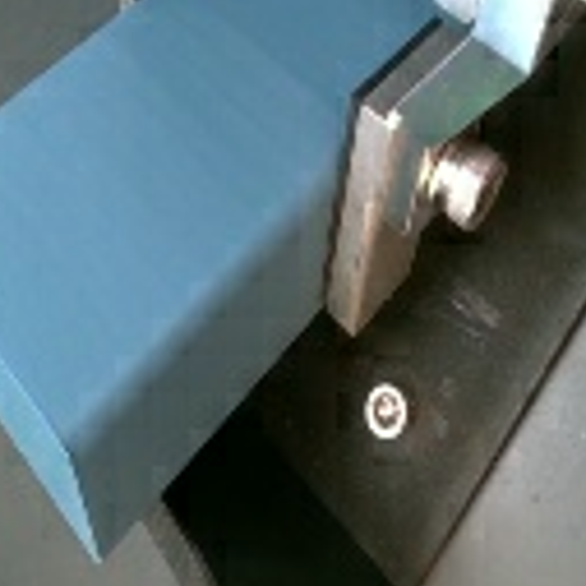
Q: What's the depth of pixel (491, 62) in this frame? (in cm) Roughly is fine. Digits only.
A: 12
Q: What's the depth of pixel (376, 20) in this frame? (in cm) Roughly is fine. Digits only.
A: 14
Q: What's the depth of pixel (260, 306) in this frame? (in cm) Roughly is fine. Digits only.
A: 12
